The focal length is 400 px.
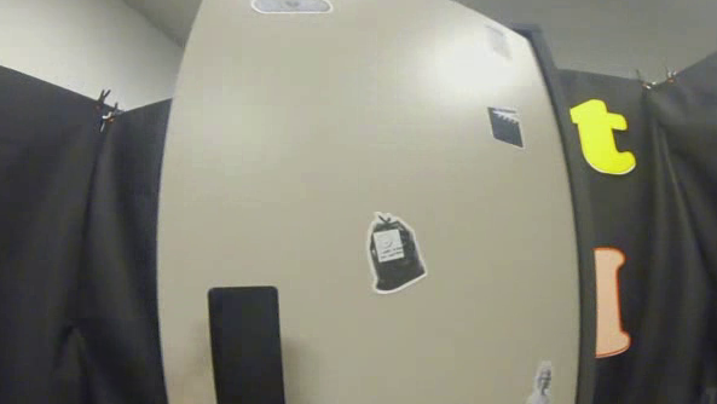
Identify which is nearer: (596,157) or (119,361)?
(119,361)

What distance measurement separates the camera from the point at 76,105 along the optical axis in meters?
1.019

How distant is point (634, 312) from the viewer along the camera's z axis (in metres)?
0.752

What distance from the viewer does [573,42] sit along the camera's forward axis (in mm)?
1143

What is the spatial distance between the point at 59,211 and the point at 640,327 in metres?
1.642

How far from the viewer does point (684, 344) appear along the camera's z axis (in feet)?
2.134

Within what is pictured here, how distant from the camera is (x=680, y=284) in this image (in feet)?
2.350

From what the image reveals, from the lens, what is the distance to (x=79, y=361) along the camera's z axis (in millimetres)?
747

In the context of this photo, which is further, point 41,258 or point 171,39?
point 171,39

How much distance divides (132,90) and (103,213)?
4.653 feet

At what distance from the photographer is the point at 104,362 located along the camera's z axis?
0.758m

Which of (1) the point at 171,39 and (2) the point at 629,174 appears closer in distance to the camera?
(2) the point at 629,174

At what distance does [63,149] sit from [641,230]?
1702 mm

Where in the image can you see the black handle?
(249, 398)

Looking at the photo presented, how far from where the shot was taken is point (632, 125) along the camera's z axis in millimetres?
919

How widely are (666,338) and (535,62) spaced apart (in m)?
0.839

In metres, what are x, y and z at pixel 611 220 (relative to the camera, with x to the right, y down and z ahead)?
(0.642, 0.012, 0.839)

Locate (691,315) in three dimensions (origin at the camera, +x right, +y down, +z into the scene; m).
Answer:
(0.847, 0.246, 0.667)
